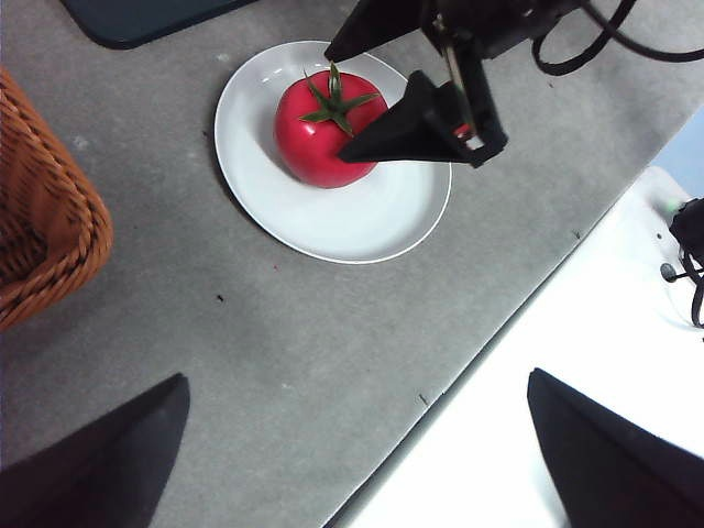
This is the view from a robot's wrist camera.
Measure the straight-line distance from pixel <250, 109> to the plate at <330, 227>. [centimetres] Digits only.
10.7
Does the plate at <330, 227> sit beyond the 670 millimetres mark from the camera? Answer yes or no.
no
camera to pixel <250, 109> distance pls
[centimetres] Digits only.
37.7
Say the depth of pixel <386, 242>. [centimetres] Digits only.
38.4
